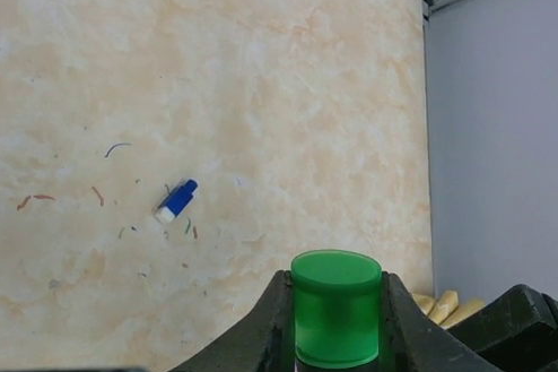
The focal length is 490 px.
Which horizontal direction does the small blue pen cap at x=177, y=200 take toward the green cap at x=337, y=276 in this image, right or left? Right
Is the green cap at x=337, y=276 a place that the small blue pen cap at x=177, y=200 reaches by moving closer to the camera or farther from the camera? Closer
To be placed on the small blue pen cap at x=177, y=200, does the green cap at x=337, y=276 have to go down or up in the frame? Up
